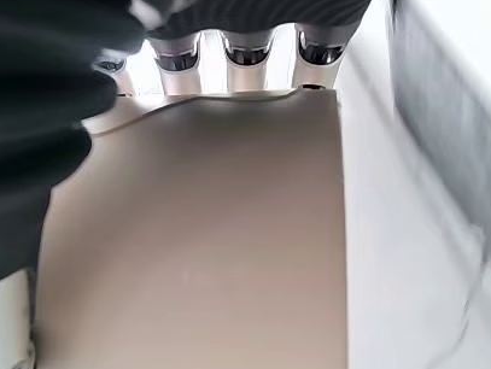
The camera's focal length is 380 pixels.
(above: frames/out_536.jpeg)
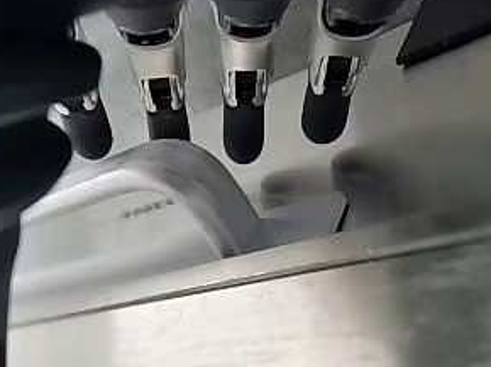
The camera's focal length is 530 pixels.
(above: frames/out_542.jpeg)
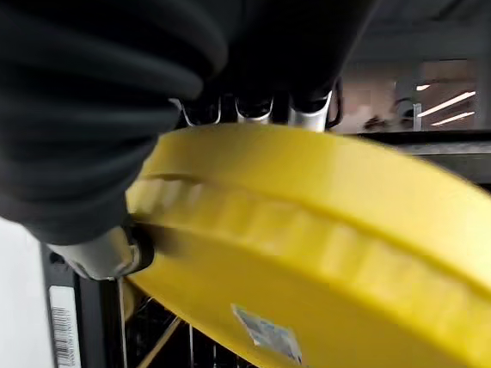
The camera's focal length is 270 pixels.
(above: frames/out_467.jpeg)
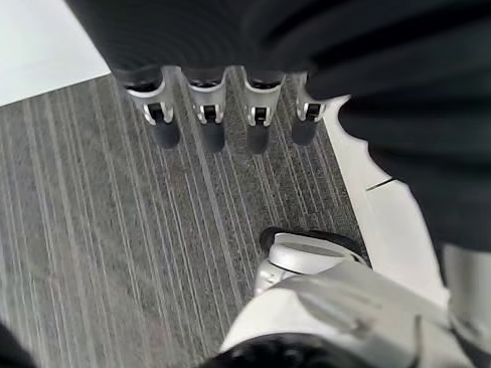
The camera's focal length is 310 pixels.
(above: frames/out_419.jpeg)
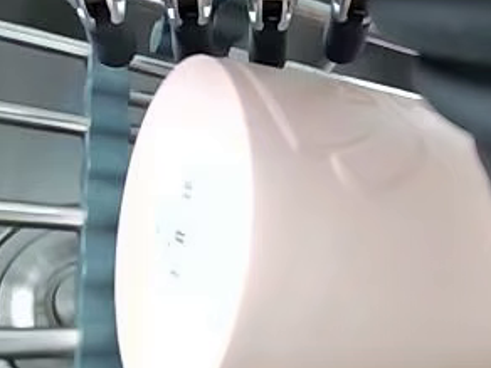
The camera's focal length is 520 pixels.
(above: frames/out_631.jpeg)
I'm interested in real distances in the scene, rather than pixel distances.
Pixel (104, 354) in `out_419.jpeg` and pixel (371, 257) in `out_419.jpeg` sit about 574 millimeters from each other.
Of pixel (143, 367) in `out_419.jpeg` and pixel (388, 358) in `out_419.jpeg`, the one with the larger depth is pixel (143, 367) in `out_419.jpeg`.
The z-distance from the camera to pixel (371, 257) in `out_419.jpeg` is 597 millimeters.
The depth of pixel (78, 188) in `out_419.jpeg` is 715 millimeters.
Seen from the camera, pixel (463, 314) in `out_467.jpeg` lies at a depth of 63 millimeters.
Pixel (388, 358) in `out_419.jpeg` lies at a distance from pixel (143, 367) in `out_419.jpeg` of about 666 millimeters.
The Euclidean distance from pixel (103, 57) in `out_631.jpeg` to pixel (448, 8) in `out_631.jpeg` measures 127 millimeters.
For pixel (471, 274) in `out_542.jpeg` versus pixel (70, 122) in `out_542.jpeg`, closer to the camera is pixel (471, 274) in `out_542.jpeg`.
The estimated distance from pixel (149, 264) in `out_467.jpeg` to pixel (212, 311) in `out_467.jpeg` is 50 millimeters.
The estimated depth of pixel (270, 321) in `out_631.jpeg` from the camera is 99 millimeters.
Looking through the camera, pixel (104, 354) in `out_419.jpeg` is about 655 millimeters away.
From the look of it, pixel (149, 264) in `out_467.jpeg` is 110 millimeters from the camera.
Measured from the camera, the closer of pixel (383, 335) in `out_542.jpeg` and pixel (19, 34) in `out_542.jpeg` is pixel (19, 34) in `out_542.jpeg`.
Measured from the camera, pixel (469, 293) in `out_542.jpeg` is 134 millimeters away.
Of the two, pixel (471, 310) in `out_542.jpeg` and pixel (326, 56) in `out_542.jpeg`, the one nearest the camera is pixel (471, 310) in `out_542.jpeg`.
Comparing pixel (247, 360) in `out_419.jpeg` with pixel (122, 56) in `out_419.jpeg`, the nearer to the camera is pixel (122, 56) in `out_419.jpeg`.
